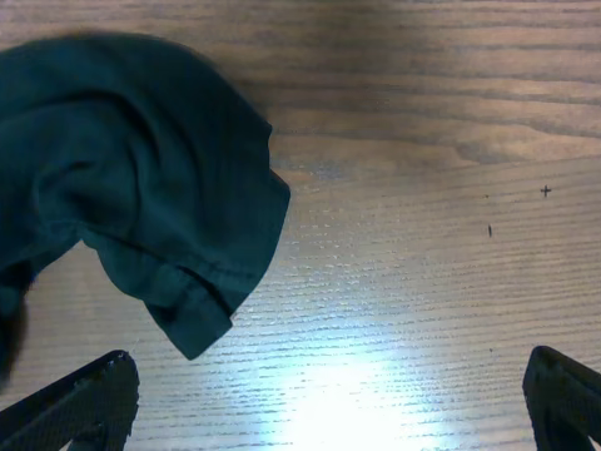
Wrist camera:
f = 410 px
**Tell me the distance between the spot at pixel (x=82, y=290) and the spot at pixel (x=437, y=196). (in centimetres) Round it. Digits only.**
19

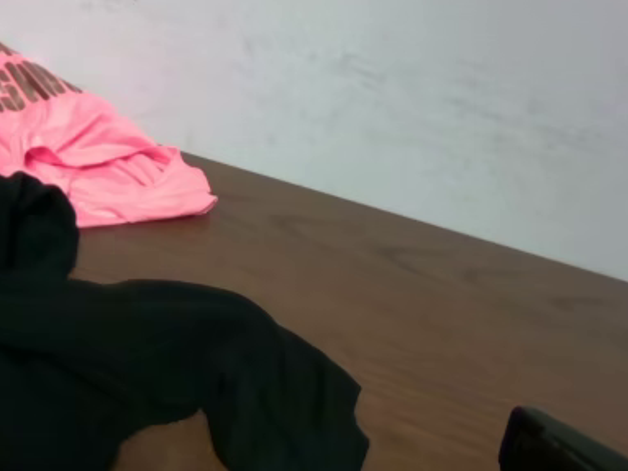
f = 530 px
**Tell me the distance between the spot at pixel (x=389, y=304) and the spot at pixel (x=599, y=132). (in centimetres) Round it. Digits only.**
33

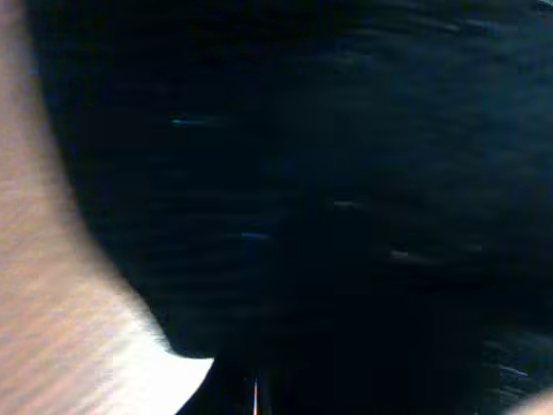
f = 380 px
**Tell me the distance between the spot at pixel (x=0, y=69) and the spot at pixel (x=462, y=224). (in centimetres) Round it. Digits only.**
16

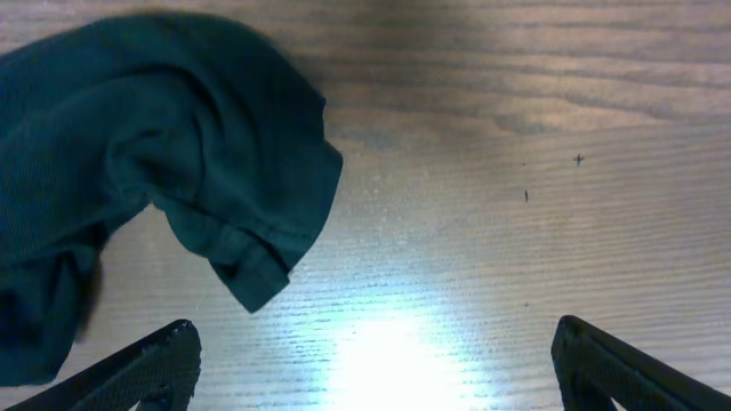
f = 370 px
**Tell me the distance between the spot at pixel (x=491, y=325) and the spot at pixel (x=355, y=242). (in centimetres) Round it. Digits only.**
10

